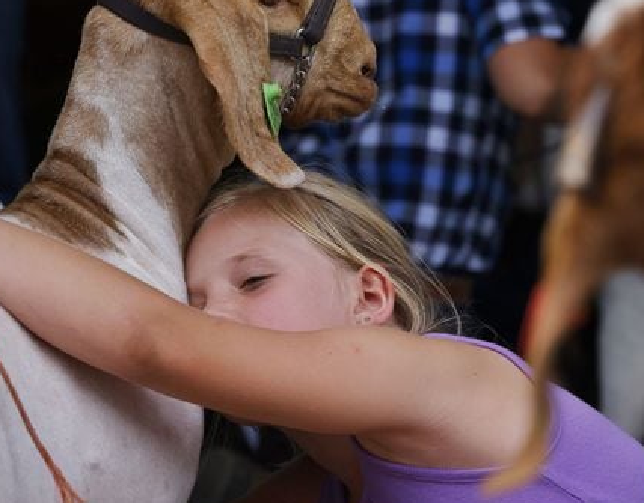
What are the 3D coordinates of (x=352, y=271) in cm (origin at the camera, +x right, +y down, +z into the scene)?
(4, 3, 463)

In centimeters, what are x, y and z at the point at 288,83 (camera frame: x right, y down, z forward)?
(-5, -24, 451)

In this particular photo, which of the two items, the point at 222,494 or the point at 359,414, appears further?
the point at 222,494

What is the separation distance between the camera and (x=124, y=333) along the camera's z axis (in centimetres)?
374

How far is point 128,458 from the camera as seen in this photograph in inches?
160

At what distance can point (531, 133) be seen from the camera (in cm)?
722

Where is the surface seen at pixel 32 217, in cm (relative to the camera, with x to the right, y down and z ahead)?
(-38, -4, 423)

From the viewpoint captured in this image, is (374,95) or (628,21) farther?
(374,95)

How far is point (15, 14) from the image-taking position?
8052 millimetres

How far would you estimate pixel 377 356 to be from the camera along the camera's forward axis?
378cm

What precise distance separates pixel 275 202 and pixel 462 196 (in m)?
2.35

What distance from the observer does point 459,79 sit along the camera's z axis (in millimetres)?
6912

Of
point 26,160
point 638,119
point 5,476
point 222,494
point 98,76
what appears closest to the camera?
point 638,119

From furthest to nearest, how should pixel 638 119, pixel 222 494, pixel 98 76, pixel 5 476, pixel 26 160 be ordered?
pixel 26 160, pixel 222 494, pixel 98 76, pixel 5 476, pixel 638 119

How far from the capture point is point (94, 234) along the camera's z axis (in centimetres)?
430

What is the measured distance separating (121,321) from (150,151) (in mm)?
736

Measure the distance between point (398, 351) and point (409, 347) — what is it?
1.5 inches

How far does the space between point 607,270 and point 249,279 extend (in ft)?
6.85

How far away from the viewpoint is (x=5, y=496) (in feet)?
12.1

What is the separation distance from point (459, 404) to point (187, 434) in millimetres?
492

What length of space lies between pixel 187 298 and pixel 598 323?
289cm

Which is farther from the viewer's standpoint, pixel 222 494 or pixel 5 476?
pixel 222 494

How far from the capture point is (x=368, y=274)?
461cm
